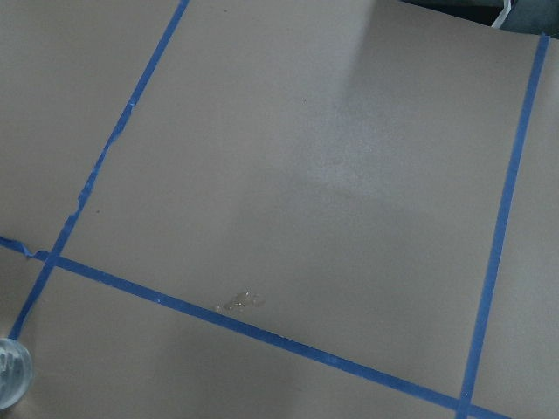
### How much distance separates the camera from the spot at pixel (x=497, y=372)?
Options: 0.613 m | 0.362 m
0.362 m

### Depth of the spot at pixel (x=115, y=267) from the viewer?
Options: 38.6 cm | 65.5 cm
38.6 cm

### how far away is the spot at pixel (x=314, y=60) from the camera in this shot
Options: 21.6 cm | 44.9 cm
44.9 cm

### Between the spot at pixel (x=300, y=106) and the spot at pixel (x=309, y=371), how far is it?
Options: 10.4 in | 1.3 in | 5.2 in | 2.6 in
10.4 in

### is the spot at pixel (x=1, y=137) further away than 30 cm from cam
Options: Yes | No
Yes

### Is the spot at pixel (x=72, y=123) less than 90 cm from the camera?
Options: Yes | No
Yes

